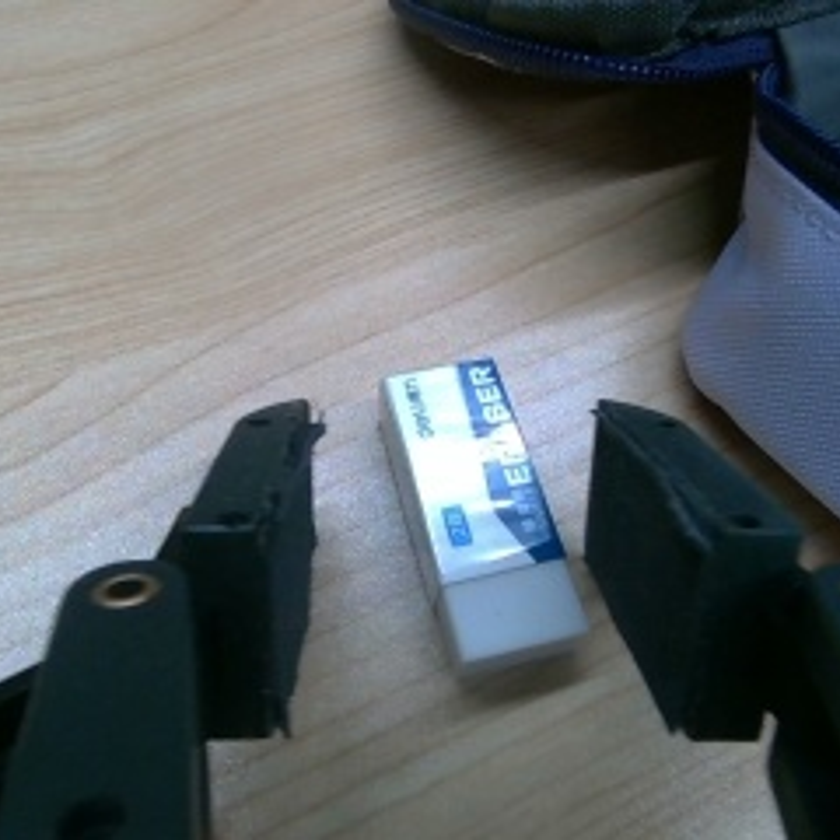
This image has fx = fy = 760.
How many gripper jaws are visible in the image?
Two gripper jaws.
Judging by the image, how wide do you think the blue-and-white sleeve at (477,509) is? Measure in inches. Leave out the unit.
0.7
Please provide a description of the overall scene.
A white eraser in a printed blue-and-white sleeve lies on a light wood-grain surface, between the two dark jaws of a gripper. At the upper right, part of a fabric item is visible, with dark and pale lavender-grey sections and dark blue zippers.
